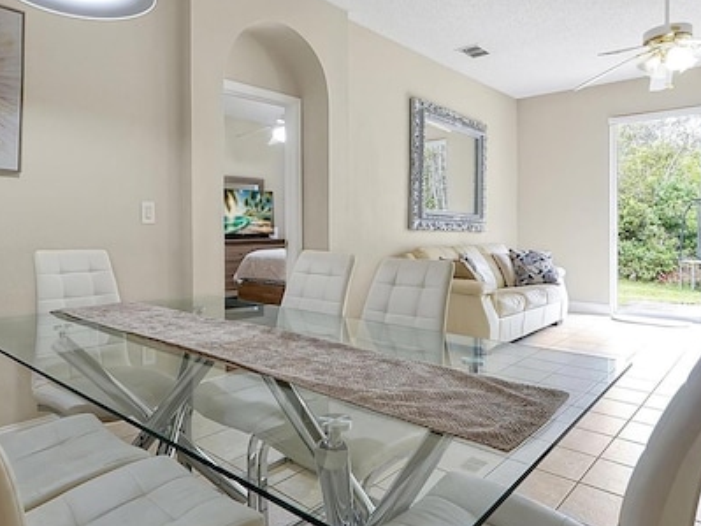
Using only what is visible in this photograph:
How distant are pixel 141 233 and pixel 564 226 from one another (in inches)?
213

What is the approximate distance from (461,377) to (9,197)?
2.29 meters

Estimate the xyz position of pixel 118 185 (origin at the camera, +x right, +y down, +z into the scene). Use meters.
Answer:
(-1.28, -0.42, 2.92)

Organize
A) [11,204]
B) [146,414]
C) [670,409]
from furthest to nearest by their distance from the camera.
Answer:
[11,204], [146,414], [670,409]

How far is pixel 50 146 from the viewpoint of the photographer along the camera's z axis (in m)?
2.65

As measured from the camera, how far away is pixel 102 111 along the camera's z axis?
2.85 meters

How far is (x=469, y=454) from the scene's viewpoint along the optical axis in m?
1.02

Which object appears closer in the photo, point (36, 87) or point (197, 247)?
point (36, 87)

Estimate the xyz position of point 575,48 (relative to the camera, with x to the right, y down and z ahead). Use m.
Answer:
(2.06, -1.97, 5.15)

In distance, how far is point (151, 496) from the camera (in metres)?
1.19

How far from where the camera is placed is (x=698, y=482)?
78cm

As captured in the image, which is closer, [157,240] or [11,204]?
[11,204]

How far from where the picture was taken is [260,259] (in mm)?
6020

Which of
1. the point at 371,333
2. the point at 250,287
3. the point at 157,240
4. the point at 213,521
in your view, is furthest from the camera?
the point at 250,287

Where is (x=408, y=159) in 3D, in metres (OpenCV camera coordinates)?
(0.53, -0.96, 5.11)

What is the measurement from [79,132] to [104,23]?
0.62 metres

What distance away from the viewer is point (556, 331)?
5.60m

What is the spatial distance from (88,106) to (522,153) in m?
5.69

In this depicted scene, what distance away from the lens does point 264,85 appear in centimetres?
401

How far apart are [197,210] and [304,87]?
1539 mm

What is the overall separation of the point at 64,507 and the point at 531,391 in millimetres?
1132

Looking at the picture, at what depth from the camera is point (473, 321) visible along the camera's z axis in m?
4.58

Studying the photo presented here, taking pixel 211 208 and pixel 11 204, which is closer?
pixel 11 204
